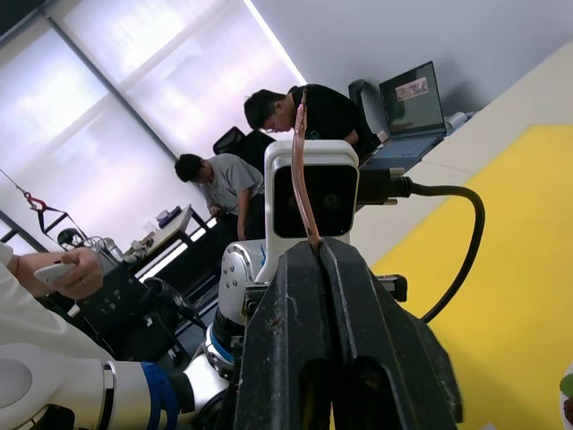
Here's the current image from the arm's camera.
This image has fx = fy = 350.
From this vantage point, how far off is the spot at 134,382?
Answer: Roughly 30.3 cm
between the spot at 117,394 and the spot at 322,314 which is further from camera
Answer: The spot at 117,394
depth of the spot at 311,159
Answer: Roughly 15.7 cm
